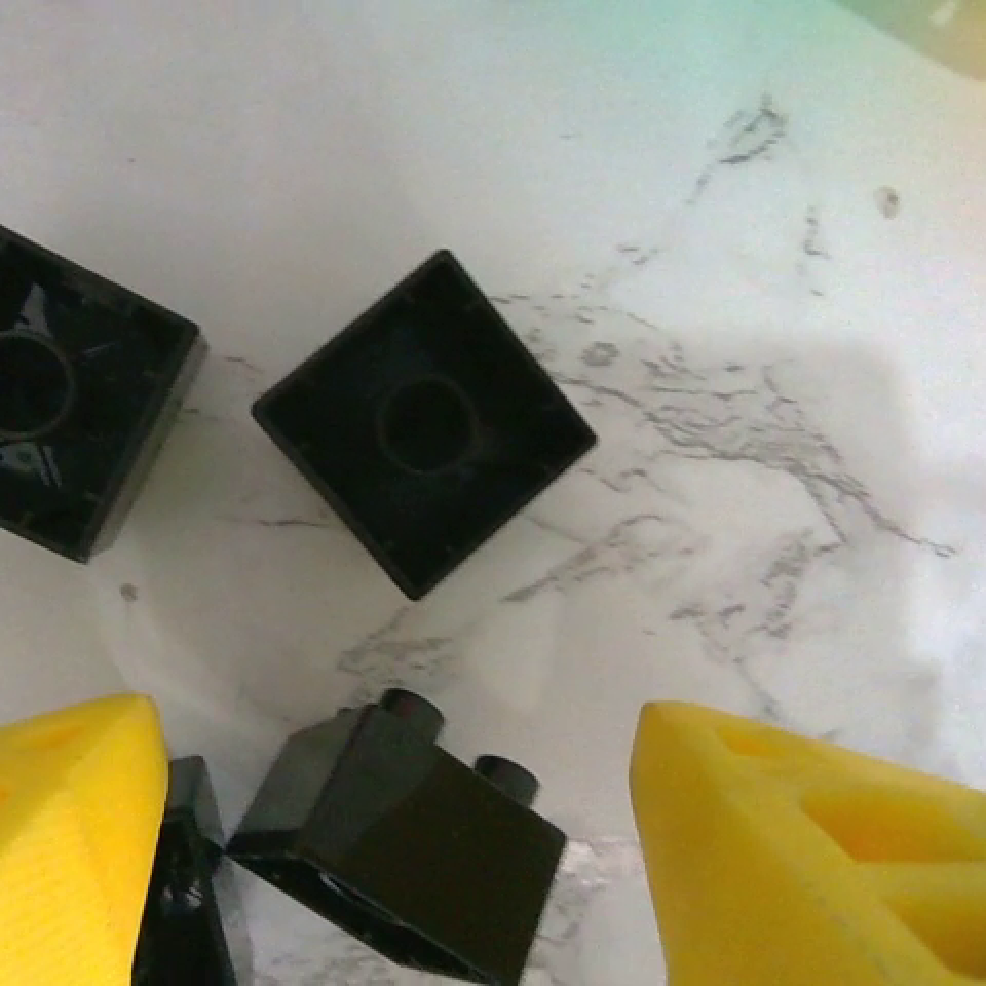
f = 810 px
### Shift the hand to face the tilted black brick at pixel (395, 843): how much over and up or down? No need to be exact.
left by 0 millimeters, down by 8 millimeters

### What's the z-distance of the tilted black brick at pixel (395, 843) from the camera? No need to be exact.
92 millimeters

